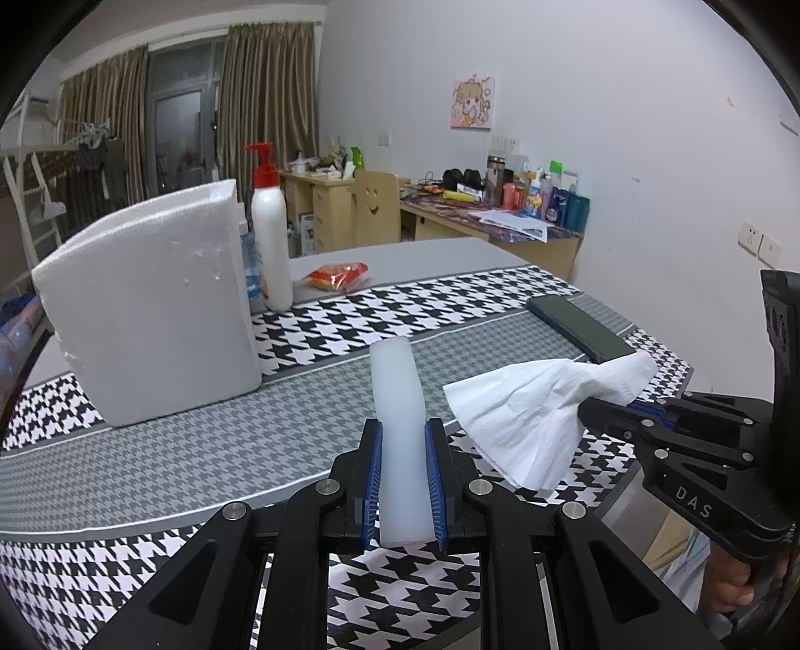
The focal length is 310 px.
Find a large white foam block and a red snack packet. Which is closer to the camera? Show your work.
Large white foam block: pixel (149, 310), depth ≈ 15.5 cm
Red snack packet: pixel (337, 275), depth ≈ 38.7 cm
Depths: 15.5 < 38.7
Answer: large white foam block
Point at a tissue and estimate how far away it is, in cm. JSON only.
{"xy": [529, 405], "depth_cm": 16.3}
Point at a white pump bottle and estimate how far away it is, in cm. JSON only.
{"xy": [270, 245], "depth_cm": 29.6}
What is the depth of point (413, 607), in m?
0.120
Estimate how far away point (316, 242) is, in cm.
205.8
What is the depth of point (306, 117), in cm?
270.9
